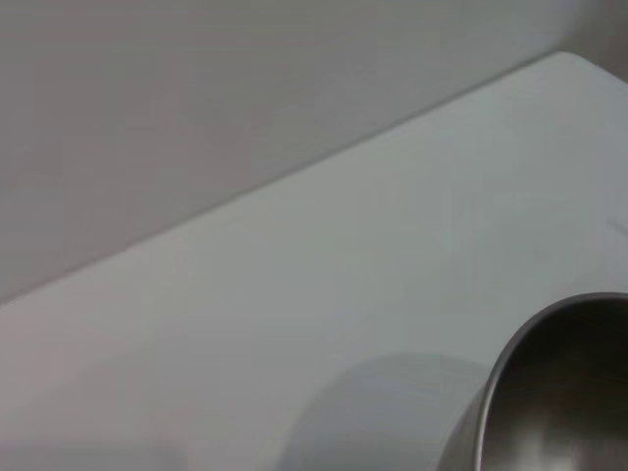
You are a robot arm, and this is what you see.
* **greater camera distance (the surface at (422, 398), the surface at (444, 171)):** the surface at (444, 171)
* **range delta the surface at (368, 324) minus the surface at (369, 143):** -129 mm
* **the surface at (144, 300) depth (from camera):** 383 mm
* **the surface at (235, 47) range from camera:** 350 mm
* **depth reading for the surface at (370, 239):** 454 mm
